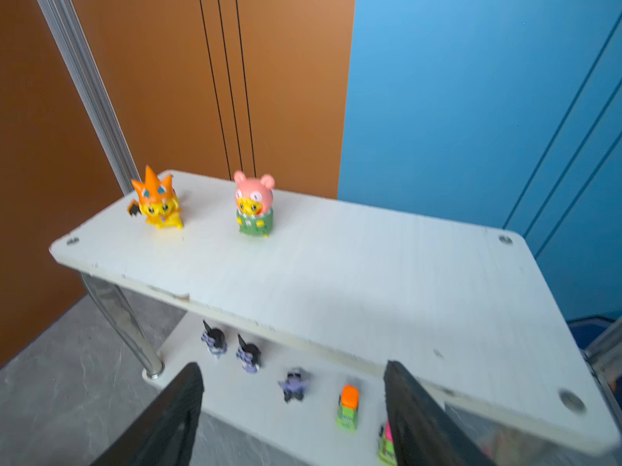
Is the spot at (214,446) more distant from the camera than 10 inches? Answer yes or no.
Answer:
Yes
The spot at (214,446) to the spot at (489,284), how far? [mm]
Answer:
The spot at (489,284) lies at a distance from the spot at (214,446) of about 476 millimeters.
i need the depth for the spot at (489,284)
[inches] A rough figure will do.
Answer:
Along the camera's viewing axis, the spot at (489,284) is 10 inches out.
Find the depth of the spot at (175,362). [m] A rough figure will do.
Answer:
Looking through the camera, the spot at (175,362) is about 0.47 meters away.
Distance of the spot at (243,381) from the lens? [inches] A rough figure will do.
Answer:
The range from the camera to the spot at (243,381) is 18 inches.
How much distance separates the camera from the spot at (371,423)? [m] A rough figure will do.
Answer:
Seen from the camera, the spot at (371,423) lies at a depth of 0.42 meters.
